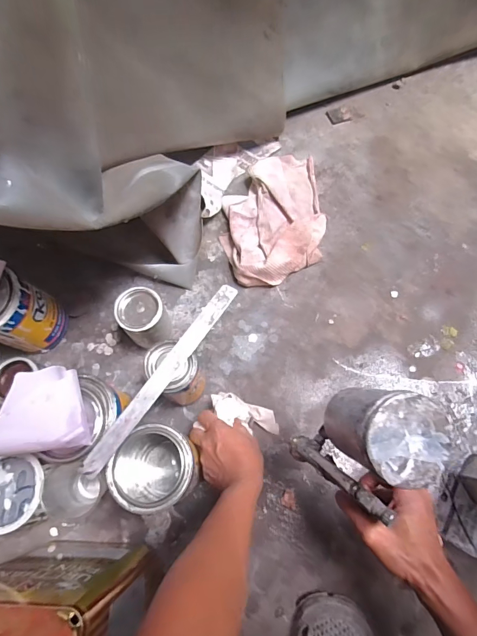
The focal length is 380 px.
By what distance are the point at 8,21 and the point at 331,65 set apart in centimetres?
68.3

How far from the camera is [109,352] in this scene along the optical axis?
2.224ft

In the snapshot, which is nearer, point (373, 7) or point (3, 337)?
point (3, 337)

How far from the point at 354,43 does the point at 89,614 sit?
987 mm

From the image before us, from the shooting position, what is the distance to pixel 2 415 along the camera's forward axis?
0.408 meters

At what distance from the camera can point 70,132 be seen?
0.420 m

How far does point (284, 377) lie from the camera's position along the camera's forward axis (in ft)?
2.140

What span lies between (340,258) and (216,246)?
9.35 inches

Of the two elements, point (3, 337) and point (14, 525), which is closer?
point (14, 525)

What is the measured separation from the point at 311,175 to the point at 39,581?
0.784 meters

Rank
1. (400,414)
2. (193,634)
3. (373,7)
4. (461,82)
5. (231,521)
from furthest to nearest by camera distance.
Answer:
(461,82) > (373,7) > (231,521) > (400,414) > (193,634)

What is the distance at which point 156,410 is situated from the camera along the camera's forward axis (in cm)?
63.9

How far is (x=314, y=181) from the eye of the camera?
79.7cm

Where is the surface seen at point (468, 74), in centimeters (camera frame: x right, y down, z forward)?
(53.9, -57.2, 90.1)

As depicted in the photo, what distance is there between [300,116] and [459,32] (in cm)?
37.7

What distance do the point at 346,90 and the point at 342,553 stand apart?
2.917 ft

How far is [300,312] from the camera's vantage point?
689mm

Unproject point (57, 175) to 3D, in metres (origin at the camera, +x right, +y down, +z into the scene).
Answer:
(-0.206, -0.163, 0.437)

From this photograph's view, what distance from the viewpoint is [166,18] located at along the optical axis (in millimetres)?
581

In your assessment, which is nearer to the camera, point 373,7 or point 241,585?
point 241,585

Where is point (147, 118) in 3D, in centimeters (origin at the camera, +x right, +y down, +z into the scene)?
(-15.7, -34.4, 66.3)

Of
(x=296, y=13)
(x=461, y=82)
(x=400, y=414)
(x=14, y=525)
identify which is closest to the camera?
(x=400, y=414)

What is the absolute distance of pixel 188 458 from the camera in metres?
0.490
